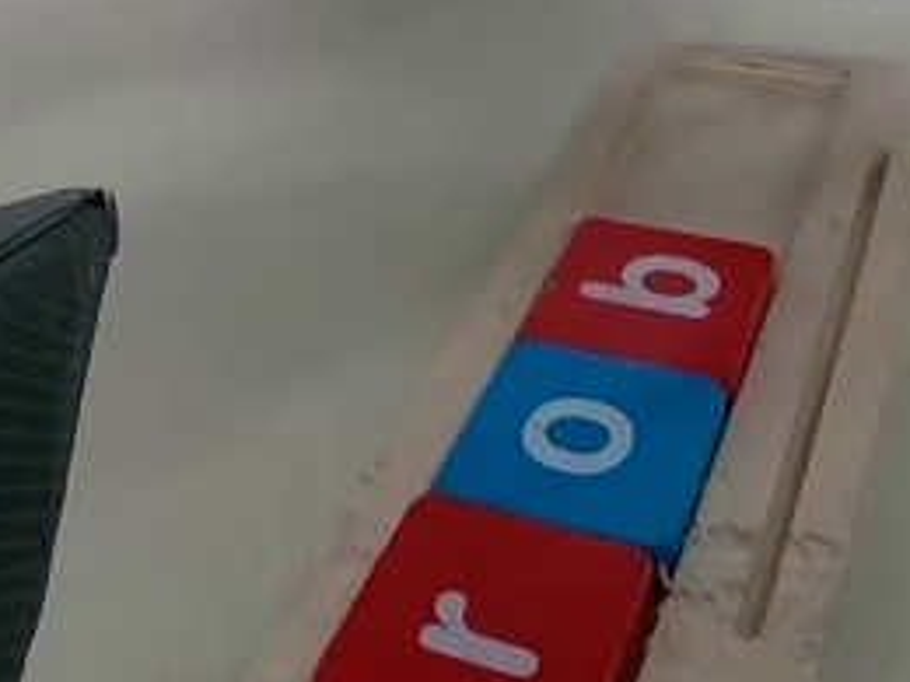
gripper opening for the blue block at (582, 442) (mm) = 33
